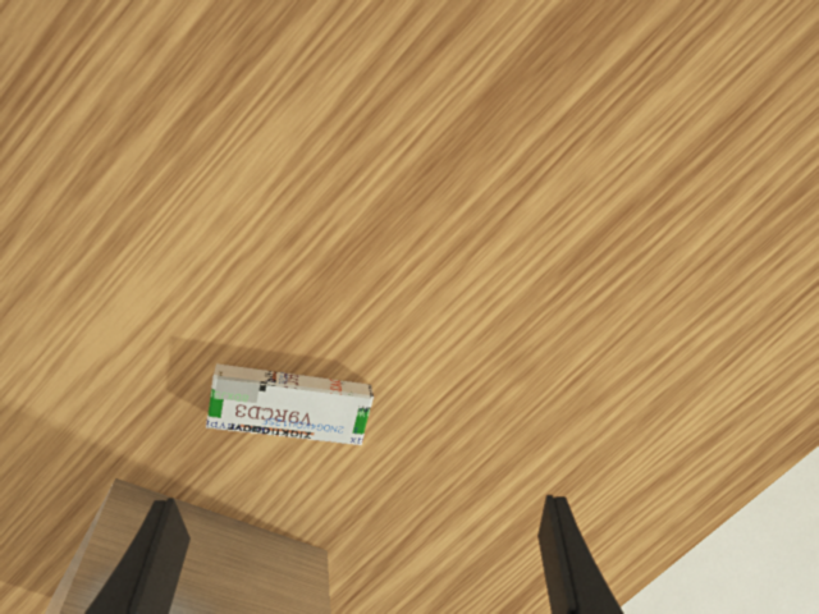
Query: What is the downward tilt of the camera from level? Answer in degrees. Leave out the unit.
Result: 65
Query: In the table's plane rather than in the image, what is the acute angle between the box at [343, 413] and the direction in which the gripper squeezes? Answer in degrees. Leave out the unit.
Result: 14
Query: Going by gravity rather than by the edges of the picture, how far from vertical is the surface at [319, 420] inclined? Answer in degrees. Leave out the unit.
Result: 90
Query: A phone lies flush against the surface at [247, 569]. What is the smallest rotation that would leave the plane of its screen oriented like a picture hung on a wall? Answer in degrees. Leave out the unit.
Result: 0
